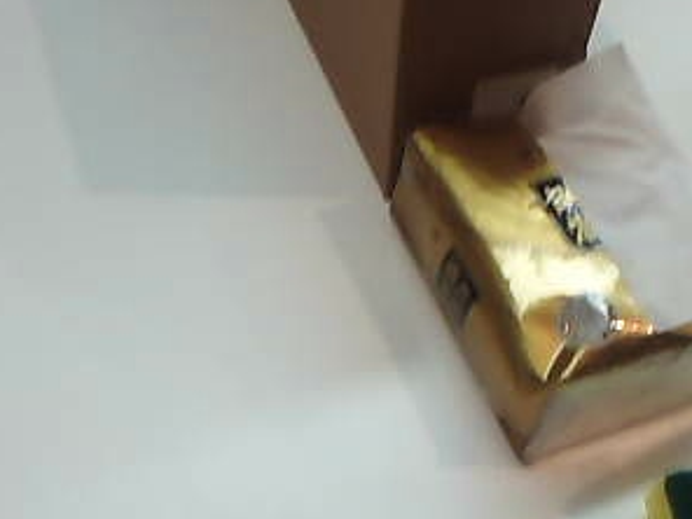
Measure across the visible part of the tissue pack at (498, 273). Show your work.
Actual size ~ 15.0 cm
Opposite edges: (392, 192), (674, 409)
Size in the image = sqrt((674 - 392)**2 + (409 - 192)**2) = 356 px
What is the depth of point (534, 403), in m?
0.387
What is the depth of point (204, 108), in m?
0.502
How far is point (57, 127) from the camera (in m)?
0.480
